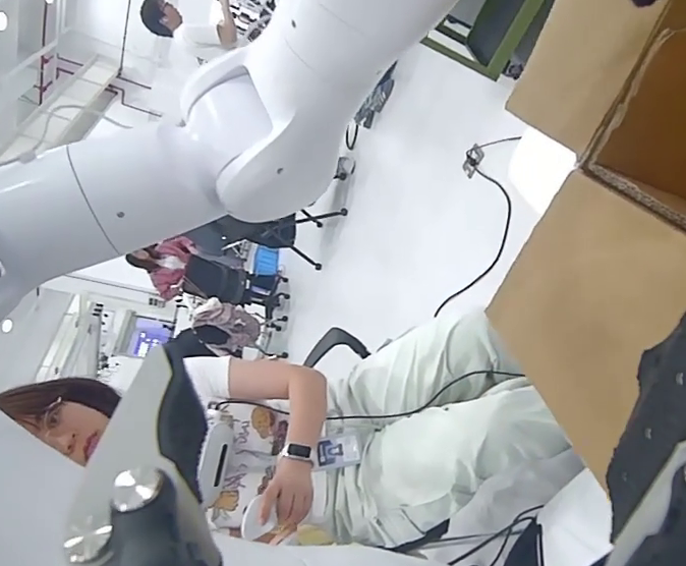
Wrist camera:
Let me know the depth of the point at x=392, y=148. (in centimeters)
About 304.8 centimeters from the camera.
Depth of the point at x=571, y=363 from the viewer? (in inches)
Close to 10.2 inches.
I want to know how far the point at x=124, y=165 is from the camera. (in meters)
The depth is 0.411 meters.
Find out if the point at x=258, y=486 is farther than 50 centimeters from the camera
yep
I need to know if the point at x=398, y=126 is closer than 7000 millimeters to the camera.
yep
